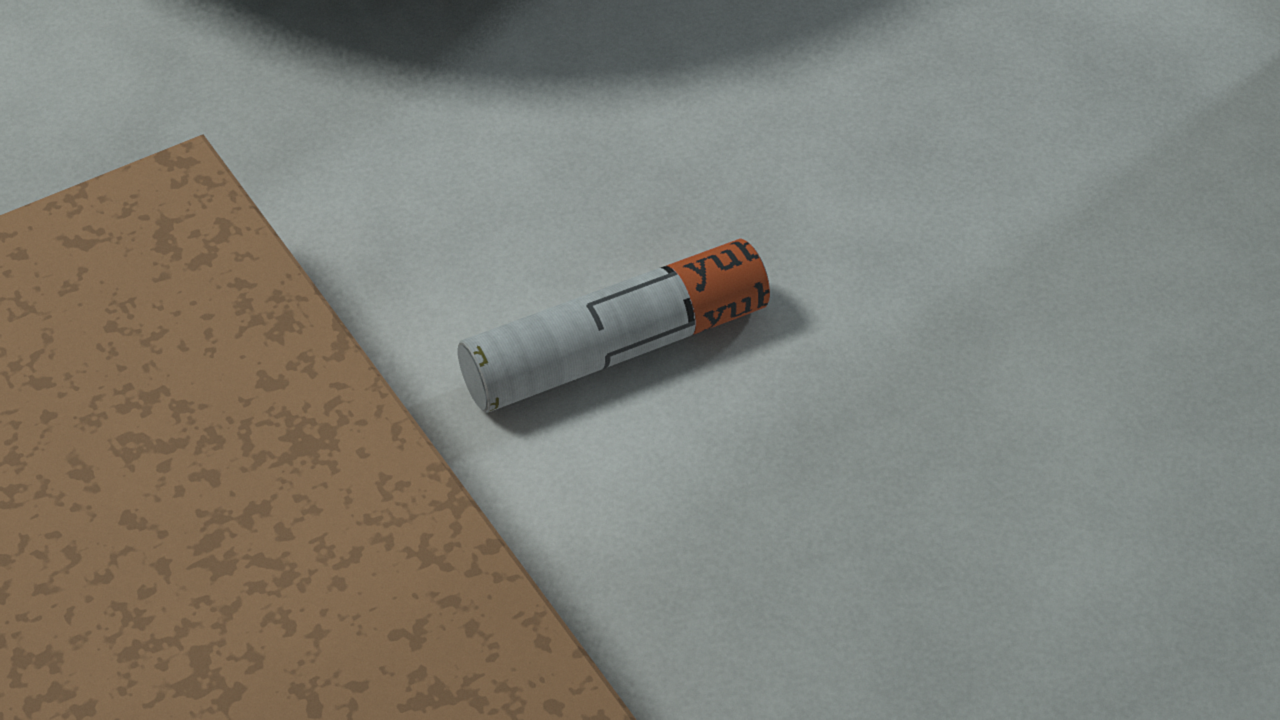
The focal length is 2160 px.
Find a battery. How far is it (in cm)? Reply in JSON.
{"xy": [613, 324], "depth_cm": 29.6}
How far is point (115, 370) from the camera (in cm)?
27.4
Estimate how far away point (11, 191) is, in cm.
32.5
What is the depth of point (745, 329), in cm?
30.8
